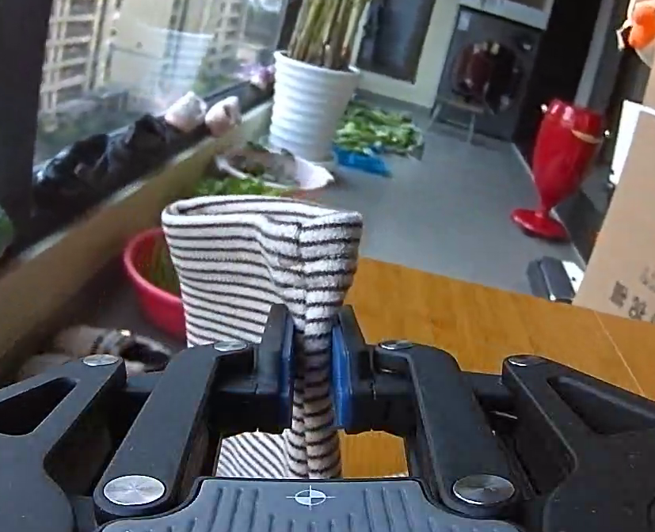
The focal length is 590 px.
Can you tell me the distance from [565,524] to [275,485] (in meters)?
0.033

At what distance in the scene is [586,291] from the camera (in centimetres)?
116.4

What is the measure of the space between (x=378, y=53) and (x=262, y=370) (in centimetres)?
403.4

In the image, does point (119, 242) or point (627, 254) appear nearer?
point (627, 254)

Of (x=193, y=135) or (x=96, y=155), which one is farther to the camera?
(x=193, y=135)

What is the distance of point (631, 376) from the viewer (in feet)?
1.384

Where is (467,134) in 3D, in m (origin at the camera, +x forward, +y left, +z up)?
(3.617, -0.891, 0.812)

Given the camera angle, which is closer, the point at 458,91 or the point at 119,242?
the point at 119,242

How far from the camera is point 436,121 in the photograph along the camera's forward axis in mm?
3721

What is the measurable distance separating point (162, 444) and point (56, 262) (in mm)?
1017

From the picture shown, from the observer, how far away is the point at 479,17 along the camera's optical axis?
3.615 m

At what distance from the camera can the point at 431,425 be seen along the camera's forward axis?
8.0 cm

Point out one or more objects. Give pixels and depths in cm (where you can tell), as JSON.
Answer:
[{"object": "striped garment", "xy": [259, 271]}, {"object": "potted palm", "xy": [314, 112], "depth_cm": 202.8}]

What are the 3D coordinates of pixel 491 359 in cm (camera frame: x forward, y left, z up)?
(40.9, -11.6, -6.8)

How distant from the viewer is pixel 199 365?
0.098m

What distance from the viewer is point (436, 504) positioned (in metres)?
0.065

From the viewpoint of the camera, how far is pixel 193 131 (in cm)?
164.7

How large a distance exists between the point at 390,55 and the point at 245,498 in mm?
4072
